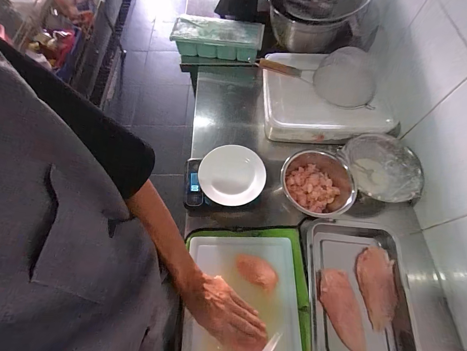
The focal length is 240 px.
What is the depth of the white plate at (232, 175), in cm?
61.4
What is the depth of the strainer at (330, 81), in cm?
68.2
